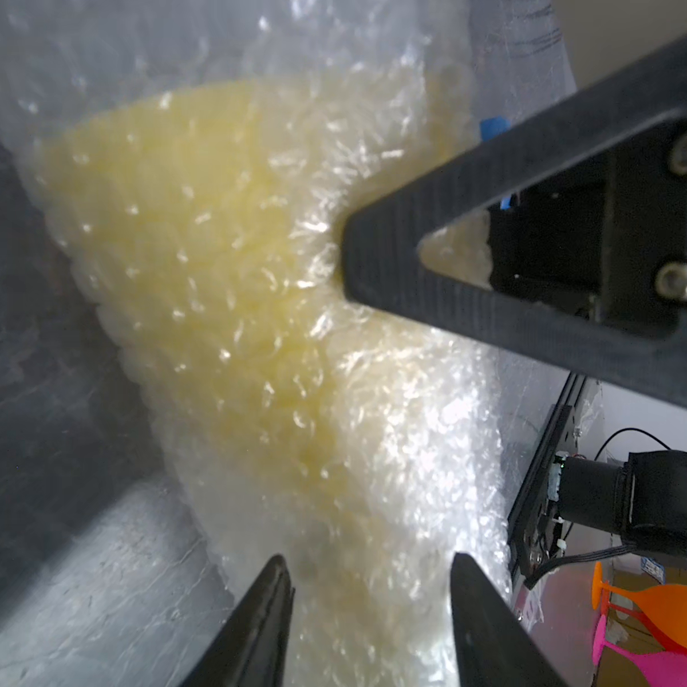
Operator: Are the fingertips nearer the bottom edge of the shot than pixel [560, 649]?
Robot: No.
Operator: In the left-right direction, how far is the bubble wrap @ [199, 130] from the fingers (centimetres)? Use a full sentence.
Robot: The left/right gap between the gripper fingers and the bubble wrap @ [199, 130] measures 2.8 centimetres left.
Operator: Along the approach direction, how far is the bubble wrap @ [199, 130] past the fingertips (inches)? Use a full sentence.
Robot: The along-axis distance from the fingertips to the bubble wrap @ [199, 130] works out to 0.3 inches.
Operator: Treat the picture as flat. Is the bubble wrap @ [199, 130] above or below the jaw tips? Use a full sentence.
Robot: In the picture, the bubble wrap @ [199, 130] is above the jaw tips.
